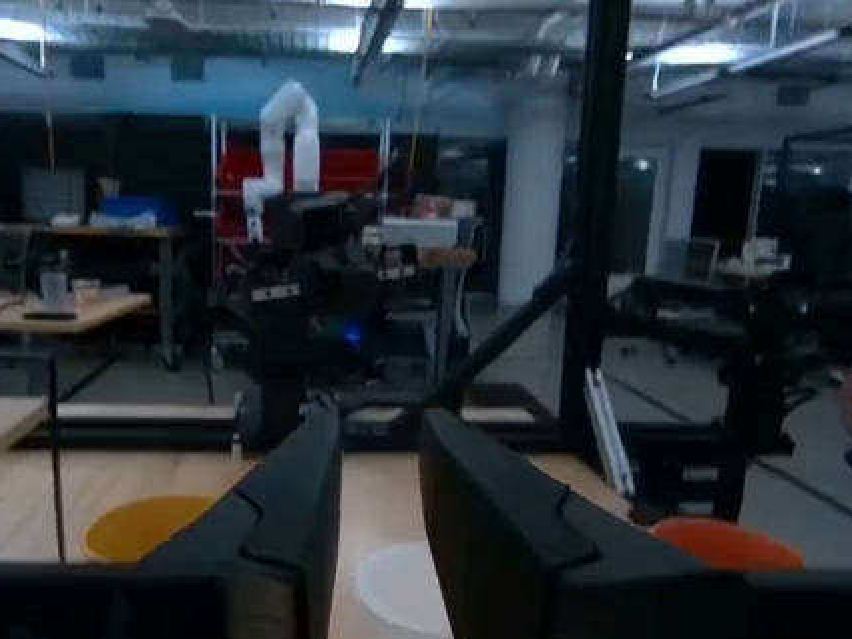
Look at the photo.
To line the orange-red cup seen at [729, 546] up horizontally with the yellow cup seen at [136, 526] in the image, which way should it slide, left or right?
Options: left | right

left

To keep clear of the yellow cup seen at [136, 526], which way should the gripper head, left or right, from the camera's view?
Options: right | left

right

